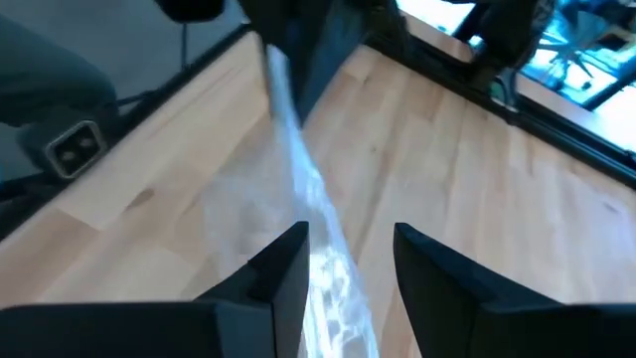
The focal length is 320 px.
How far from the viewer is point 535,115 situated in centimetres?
57.4

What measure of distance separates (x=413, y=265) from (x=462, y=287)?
0.023 meters

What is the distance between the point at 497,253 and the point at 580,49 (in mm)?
2819

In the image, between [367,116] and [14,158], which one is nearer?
[14,158]

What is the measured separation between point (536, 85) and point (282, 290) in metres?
0.753

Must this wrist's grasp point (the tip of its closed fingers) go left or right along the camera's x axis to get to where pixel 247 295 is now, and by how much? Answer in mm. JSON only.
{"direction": "left", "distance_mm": 25}

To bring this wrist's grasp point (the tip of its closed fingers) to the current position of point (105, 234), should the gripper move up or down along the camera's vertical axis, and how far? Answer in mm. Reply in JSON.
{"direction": "down", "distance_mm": 28}

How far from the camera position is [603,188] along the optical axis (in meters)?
0.542

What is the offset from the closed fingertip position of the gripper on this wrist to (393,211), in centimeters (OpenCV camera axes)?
(7.1, 1.8, 27.3)

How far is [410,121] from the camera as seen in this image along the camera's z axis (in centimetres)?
48.2

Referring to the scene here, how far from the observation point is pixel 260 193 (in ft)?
1.122

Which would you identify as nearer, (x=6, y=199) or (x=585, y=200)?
(x=6, y=199)

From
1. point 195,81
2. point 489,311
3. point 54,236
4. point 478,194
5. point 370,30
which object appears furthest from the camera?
point 478,194

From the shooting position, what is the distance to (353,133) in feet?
1.418

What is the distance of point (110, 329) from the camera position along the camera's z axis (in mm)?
36

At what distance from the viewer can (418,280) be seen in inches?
3.30

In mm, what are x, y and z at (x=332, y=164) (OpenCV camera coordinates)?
(10, -20, 393)

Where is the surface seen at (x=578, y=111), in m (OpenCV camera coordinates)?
(0.504, -0.136, 0.633)

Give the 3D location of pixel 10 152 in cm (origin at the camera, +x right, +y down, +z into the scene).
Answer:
(-27.8, -2.5, 28.3)

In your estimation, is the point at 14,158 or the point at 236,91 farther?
the point at 236,91

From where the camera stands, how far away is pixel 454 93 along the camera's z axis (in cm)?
55.6

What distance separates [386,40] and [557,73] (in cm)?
274.5

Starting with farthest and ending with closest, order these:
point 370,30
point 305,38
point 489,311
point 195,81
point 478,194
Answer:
point 478,194 → point 195,81 → point 370,30 → point 305,38 → point 489,311

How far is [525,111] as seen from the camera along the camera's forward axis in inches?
22.50

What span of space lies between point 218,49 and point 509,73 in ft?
1.516

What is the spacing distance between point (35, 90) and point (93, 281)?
1.453ft

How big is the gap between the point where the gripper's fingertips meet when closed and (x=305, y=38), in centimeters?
7.6
